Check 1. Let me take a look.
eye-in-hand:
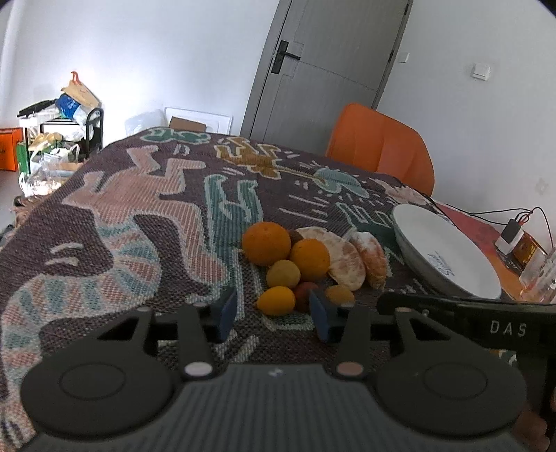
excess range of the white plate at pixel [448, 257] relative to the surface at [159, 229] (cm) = 12.2
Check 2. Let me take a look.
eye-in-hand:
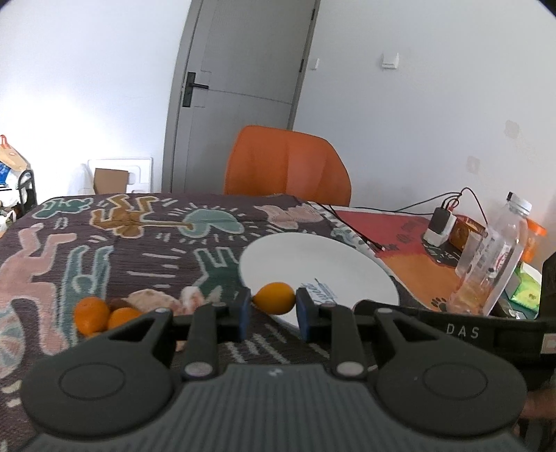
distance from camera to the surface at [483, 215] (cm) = 62.7
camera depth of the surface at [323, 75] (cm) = 142.2
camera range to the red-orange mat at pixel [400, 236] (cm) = 61.5
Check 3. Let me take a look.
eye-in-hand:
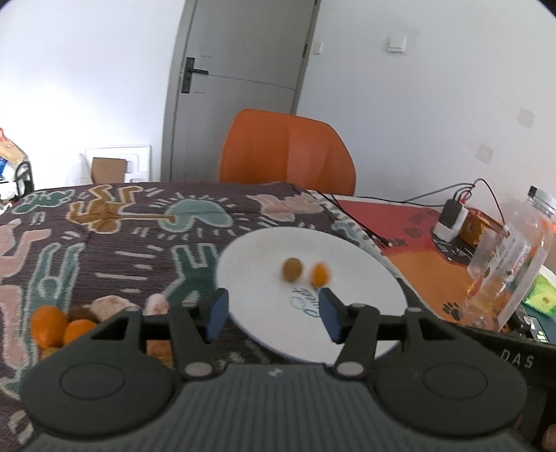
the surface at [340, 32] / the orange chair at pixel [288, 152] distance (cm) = 103.1
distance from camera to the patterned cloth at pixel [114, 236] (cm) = 30.3
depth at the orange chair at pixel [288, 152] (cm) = 83.9
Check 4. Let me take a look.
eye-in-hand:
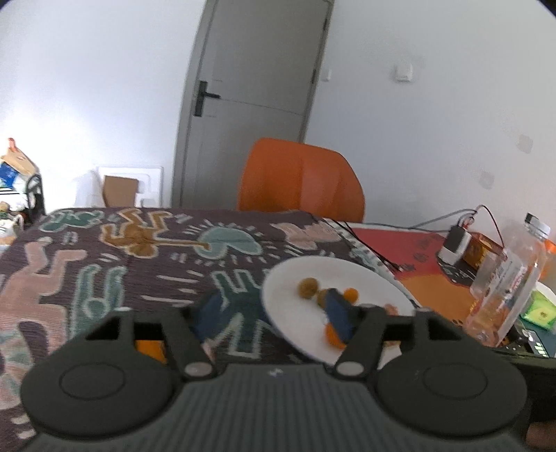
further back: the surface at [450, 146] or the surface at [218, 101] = surface at [218, 101]
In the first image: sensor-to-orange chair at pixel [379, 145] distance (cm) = 85.0
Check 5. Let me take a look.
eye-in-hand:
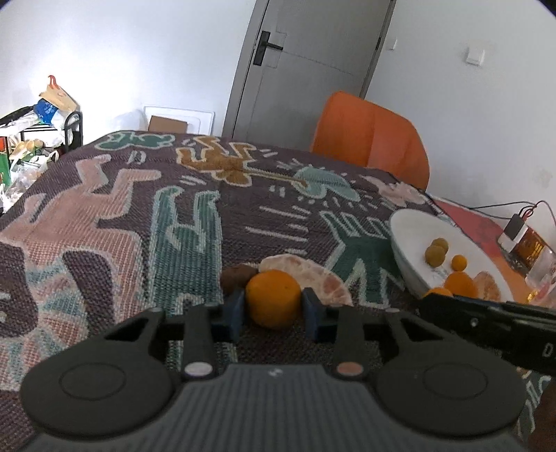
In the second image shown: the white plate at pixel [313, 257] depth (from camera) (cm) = 38.5
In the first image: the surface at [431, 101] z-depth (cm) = 112.0
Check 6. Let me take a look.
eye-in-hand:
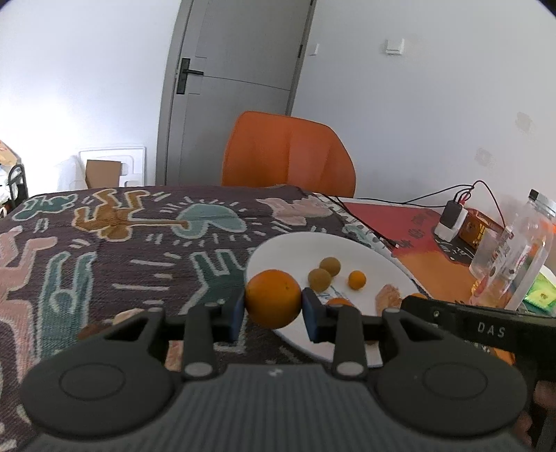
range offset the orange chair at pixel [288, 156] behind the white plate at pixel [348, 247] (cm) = 50.1
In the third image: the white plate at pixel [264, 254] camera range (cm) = 30.9
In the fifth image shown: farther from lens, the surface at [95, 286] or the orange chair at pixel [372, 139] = orange chair at pixel [372, 139]
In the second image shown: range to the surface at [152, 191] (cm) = 161.9
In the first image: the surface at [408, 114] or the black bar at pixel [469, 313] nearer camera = black bar at pixel [469, 313]
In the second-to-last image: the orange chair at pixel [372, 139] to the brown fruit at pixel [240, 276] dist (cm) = 79.0
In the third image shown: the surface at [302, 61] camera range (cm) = 150.5
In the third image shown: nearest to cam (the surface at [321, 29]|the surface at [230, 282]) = surface at [230, 282]
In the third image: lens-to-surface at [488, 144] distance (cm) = 58.2
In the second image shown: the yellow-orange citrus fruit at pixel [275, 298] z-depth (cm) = 13.5
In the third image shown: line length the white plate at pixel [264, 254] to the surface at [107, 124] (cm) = 158.4
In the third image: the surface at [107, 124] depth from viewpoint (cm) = 127.1
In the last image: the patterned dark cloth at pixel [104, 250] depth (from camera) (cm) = 27.2
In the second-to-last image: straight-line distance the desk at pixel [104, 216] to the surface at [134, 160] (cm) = 13.3
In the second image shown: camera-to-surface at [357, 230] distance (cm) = 58.1
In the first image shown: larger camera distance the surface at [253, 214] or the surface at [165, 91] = surface at [165, 91]
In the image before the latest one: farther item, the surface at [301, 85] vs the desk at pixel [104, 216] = surface at [301, 85]
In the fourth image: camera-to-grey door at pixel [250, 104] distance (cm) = 156.7
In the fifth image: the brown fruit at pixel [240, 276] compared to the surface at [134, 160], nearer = brown fruit at pixel [240, 276]
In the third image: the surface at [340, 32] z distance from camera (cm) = 115.9
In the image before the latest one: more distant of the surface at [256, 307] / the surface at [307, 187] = surface at [307, 187]
